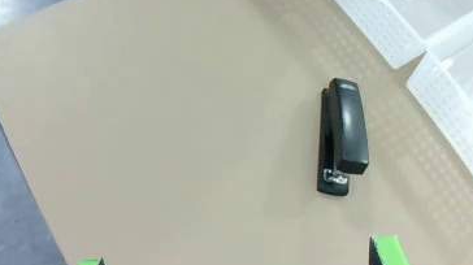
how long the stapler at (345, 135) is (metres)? 0.119 metres
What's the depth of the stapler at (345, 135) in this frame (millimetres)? 427 millimetres
